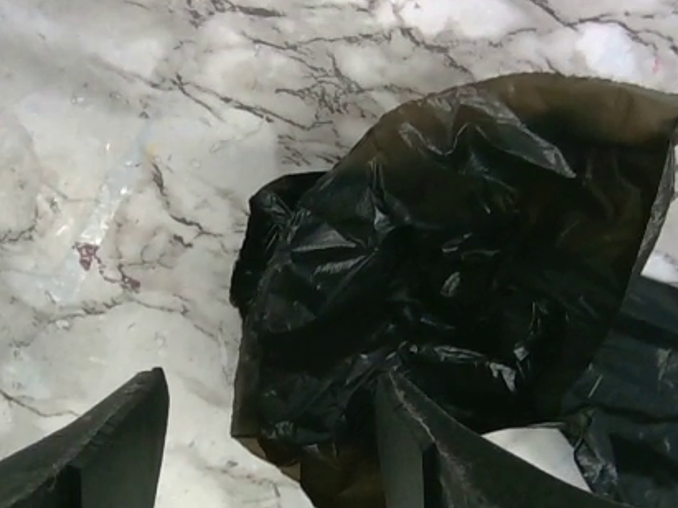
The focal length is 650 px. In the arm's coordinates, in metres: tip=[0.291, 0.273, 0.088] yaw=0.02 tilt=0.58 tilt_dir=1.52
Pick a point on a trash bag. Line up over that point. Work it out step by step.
Trash bag: pixel (462, 258)
Going straight down, the gripper lands at: (268, 353)
Error right in the image ~ 0.055 m
Error up in the image ~ 0.020 m
Image right, in the arm's axes = (cos(yaw), sin(yaw)) = (cos(0.02), sin(0.02)) = (1.000, 0.020)
Image up, in the arm's axes = (-sin(yaw), cos(yaw)) = (-0.020, 1.000)
Move = error right * image right + error up * image up = 0.055 * (1.000, 0.020) + 0.020 * (-0.020, 1.000) = (0.055, 0.021) m
Goal = tip + move = (0.291, 0.273) + (0.055, 0.021) = (0.346, 0.294) m
Distance to move = sqrt(0.055**2 + 0.021**2) = 0.059 m
Lined up already (within 0.02 m)? 0.059 >= 0.02, so no
